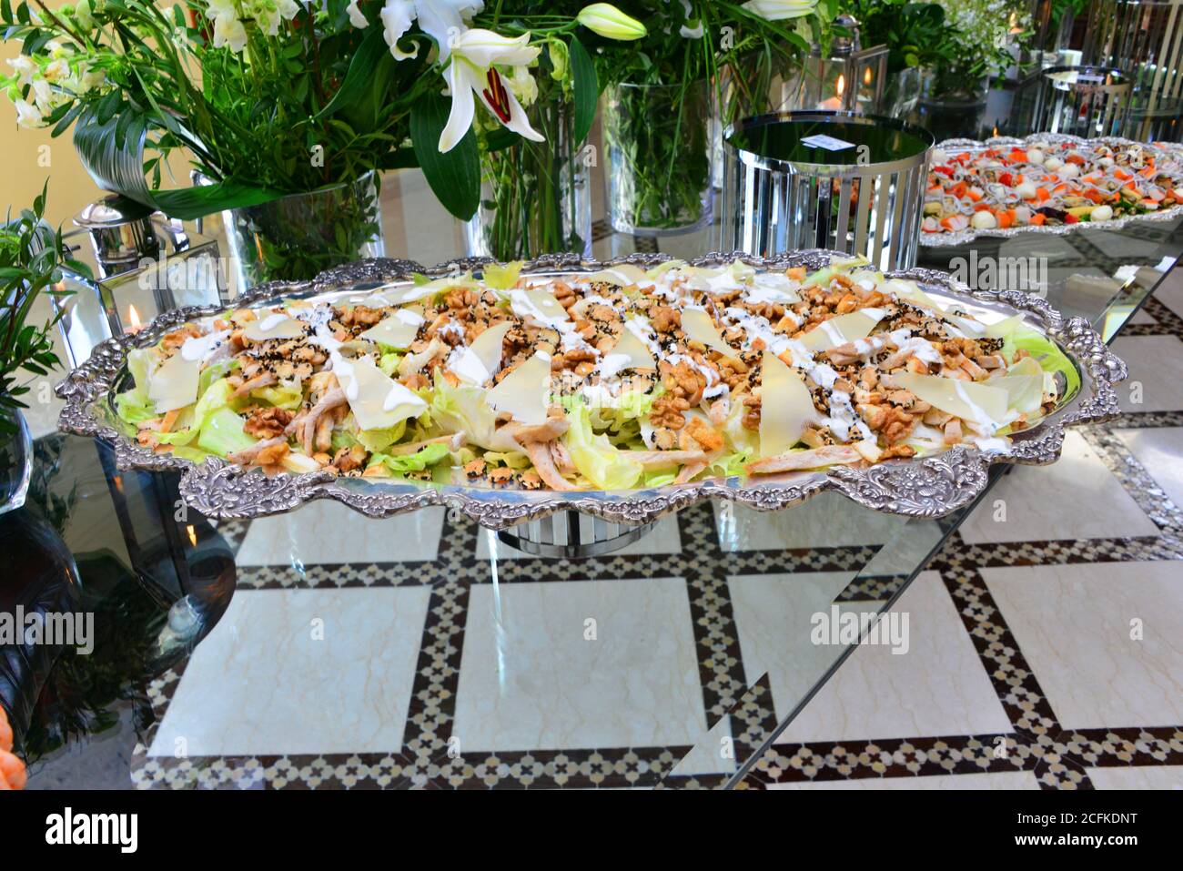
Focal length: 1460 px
How far off is the glass vase located at (306, 232) from the palm-like green leaf located at (128, 173) in meters?

approx. 0.17 meters

What distance separates the palm-like green leaf located at (128, 173) from the camera in meters?

approx. 1.31 meters

Find the depth of the chrome ice bucket located at (826, 185). Report lengths in meters.

approx. 1.44 meters

